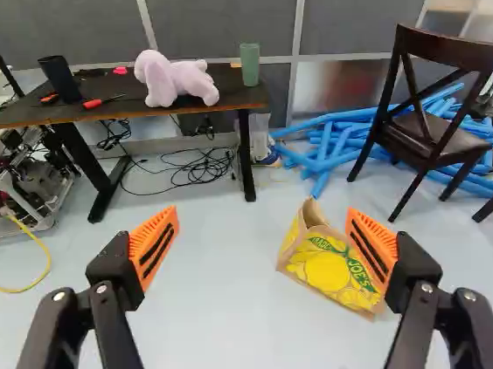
[request] Which way must the camera pan, right or left, for the black cup to leave the frame without ever passing the middle?
[reply] right
[request] An arrow in the image starts at the pale pink plush animal and ends at the black cup. Ignoring vertical movement, which way does it point, right or left?
[reply] left
[request] Which side of the green tumbler is the midpoint between the green tumbler and the pale pink plush animal, right or left?
[reply] left
